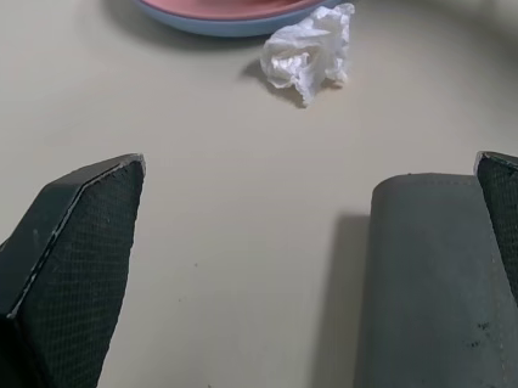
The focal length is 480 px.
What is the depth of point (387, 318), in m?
0.162
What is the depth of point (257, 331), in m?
0.192
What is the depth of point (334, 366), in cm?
18.1
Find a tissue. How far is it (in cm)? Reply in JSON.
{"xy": [305, 54], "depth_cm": 29.7}
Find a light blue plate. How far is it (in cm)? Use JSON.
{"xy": [248, 28], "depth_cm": 32.1}
